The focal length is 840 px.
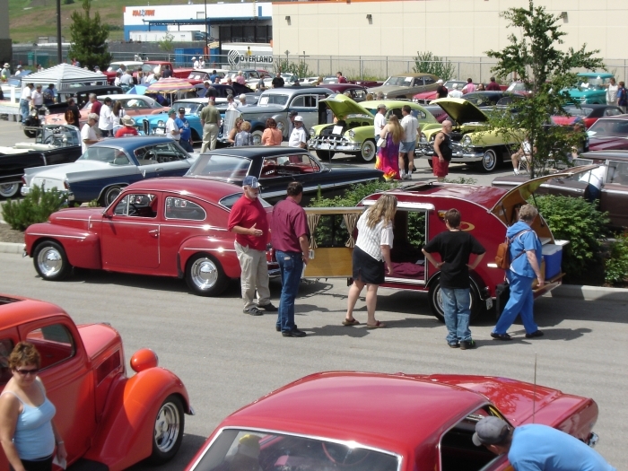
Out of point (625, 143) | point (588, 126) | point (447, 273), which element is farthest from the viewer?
point (588, 126)

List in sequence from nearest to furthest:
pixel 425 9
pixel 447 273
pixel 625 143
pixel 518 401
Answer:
pixel 518 401, pixel 447 273, pixel 625 143, pixel 425 9

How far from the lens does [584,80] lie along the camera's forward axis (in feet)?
45.8

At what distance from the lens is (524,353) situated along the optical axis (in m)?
9.20

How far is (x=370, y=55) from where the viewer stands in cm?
6122

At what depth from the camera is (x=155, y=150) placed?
721 inches

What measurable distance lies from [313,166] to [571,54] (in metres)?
5.16

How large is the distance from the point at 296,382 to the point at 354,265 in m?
5.22

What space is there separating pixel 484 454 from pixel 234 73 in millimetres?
48004

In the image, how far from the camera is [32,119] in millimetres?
31797

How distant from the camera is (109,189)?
17.0 metres

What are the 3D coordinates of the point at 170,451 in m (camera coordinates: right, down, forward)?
(-1.11, 1.68, 6.50)

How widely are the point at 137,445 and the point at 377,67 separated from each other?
5499cm

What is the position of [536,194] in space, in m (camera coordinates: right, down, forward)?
(3.86, -0.72, 14.52)

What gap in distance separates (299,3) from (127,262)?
184ft

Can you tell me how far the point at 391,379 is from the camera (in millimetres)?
4742

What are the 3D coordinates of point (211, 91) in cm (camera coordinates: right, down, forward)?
(-398, -556, 3244)

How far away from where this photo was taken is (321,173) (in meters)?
15.9

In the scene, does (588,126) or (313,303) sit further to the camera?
(588,126)

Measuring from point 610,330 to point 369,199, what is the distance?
132 inches

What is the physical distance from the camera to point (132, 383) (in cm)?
624

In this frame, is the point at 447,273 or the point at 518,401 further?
the point at 447,273

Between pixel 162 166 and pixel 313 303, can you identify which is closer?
pixel 313 303
